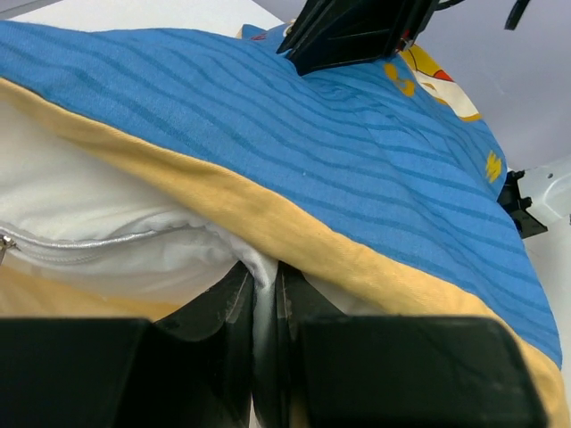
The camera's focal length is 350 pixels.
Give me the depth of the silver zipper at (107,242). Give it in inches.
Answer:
5.5
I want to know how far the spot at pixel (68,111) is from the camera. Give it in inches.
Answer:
4.8
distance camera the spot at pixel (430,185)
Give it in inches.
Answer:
8.4
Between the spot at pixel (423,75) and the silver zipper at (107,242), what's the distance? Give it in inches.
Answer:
11.7
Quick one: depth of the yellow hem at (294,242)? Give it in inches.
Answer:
4.5
